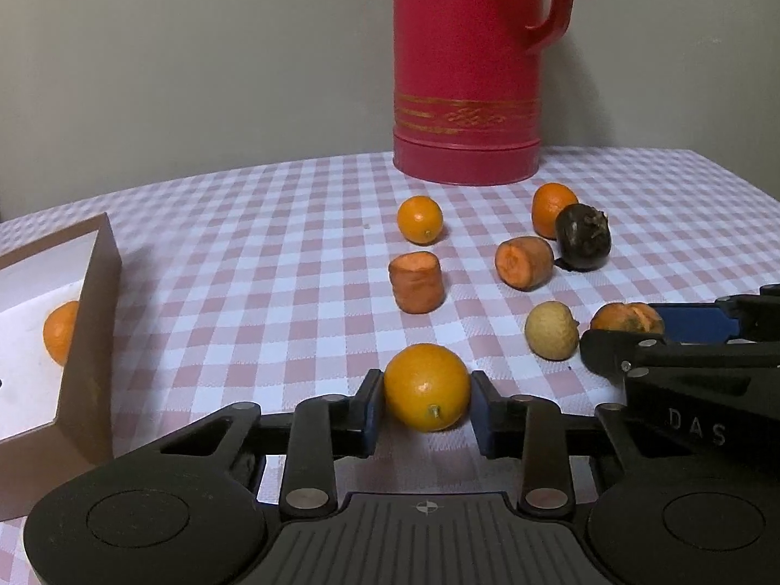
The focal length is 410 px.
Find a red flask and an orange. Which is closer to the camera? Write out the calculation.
Red flask: pixel (471, 26), depth ≈ 29.1 cm
Orange: pixel (426, 379), depth ≈ 13.5 cm
Compare the depths: 13.5 < 29.1
Answer: orange
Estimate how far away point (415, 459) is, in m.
0.144
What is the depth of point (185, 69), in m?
0.380
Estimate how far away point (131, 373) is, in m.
0.171
